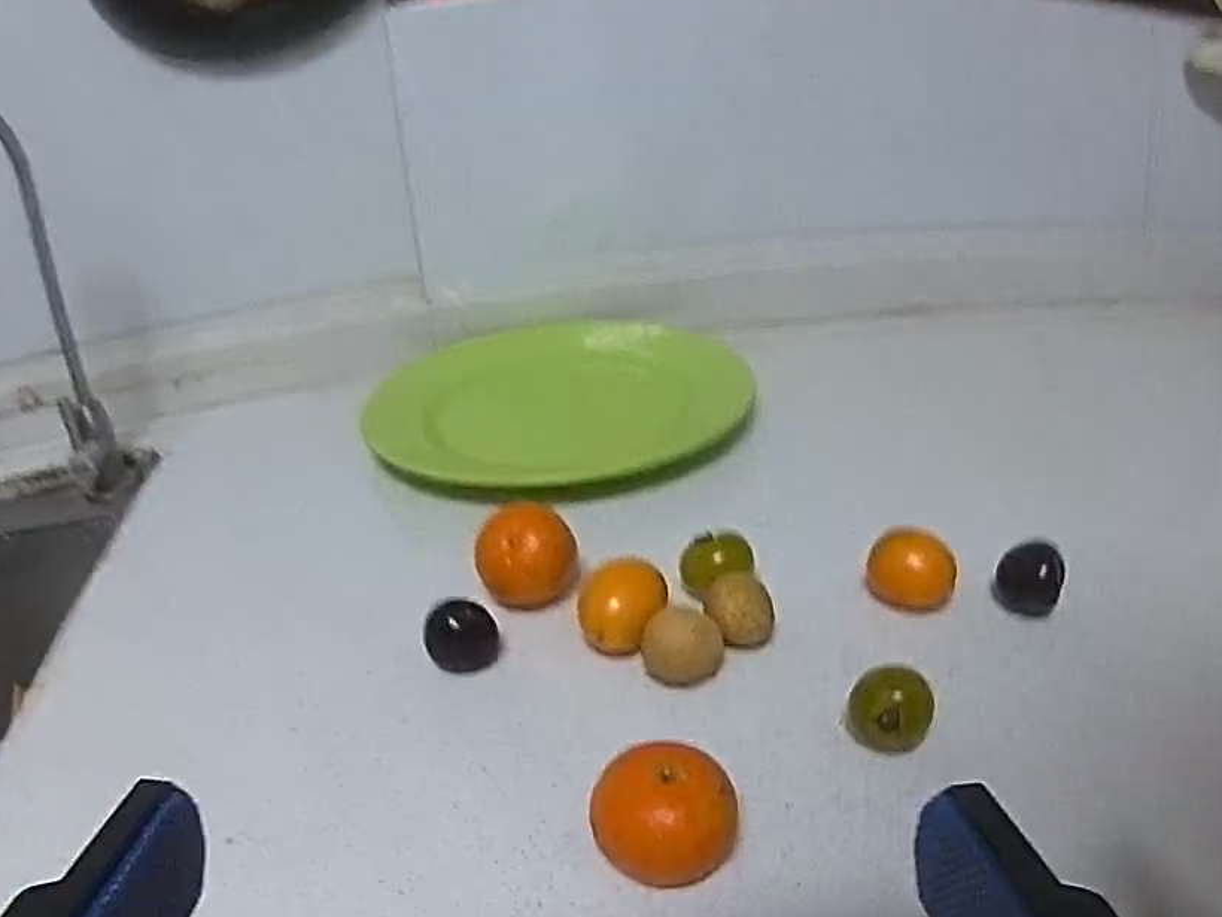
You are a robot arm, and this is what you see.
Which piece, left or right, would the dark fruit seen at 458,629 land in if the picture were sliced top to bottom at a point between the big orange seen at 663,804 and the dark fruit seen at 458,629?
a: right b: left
b
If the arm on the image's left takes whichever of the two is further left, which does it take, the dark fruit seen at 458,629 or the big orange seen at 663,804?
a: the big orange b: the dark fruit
b
